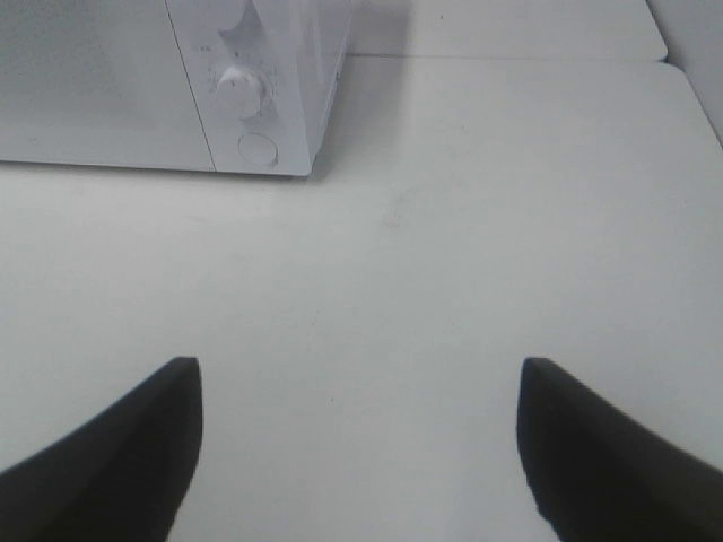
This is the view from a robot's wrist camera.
Tell me the distance from the viewpoint to the spot at (443, 454).
Answer:
The camera is 36.2 cm from the spot at (443, 454).
The spot at (128, 487) — depth?
Answer:
It's 8.3 cm away.
Work out how much farther the spot at (508, 110) lies from the camera than the spot at (131, 29) does.
Answer:
I'd say 17.7 cm.
Which object, the spot at (127, 376) or the spot at (578, 494), has more distance to the camera?
Answer:
The spot at (127, 376) is more distant.
What's the camera depth reading for the spot at (217, 210)?
Answer:
I'd say 52.7 cm.
Give an estimate of the distance between the spot at (508, 110) and the spot at (578, 494).
Answer:
It comes to 57.1 cm.
